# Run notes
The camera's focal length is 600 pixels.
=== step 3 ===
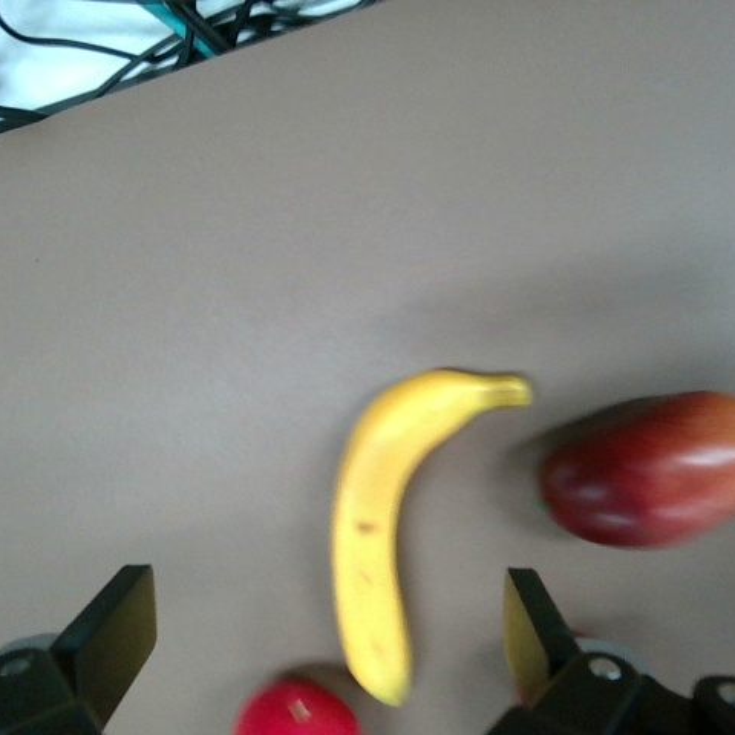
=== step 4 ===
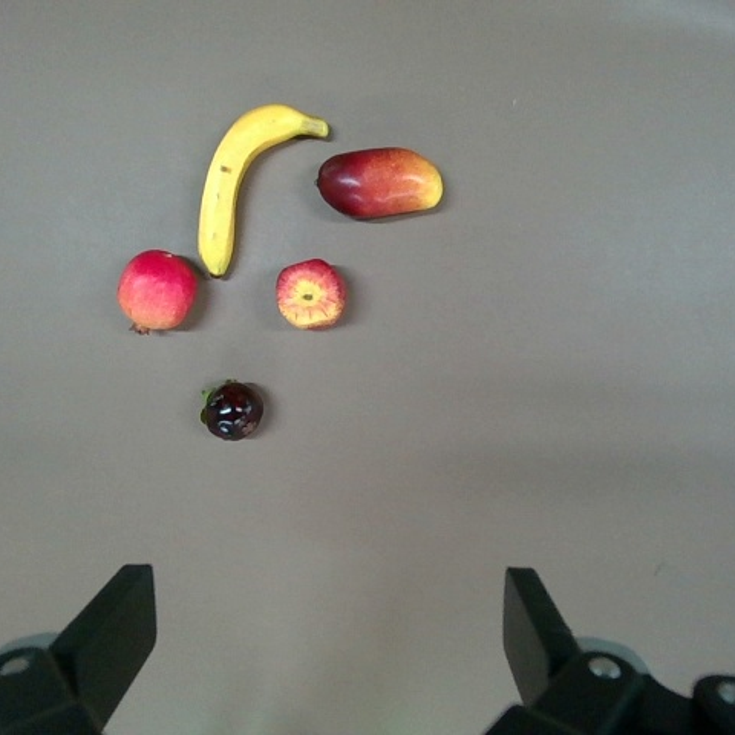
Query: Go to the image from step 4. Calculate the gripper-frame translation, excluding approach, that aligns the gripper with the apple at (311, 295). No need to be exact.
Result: The move is 4 centimeters to the left and 10 centimeters up.
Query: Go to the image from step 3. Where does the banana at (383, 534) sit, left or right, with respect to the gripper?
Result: I'd say right.
